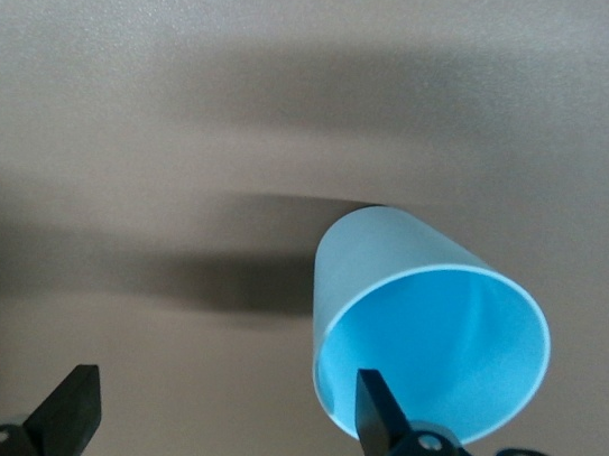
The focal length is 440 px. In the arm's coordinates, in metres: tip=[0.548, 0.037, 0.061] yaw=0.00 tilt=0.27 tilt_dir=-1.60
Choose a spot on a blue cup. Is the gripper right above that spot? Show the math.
Blue cup: pixel (411, 307)
Where the gripper would land: (236, 305)
Gap right in the image ≈ 0.084 m
Gap up in the image ≈ 0.007 m
Image right, in the arm's axes = (cos(yaw), sin(yaw)) = (cos(0.00), sin(0.00)) = (1.000, 0.000)
Image up, in the arm's axes = (-sin(yaw), cos(yaw)) = (0.000, 1.000)
Move = gap right × image right + gap up × image up = 0.084 × (1.000, 0.000) + 0.007 × (0.000, 1.000) = (0.084, 0.007) m
New position = tip + move = (0.548, 0.037) + (0.084, 0.007) = (0.632, 0.044) m
Distance to move = √(0.084² + 0.007²) = 0.084 m
Lined up (within 0.02 m)? 0.084 ≥ 0.02, so no
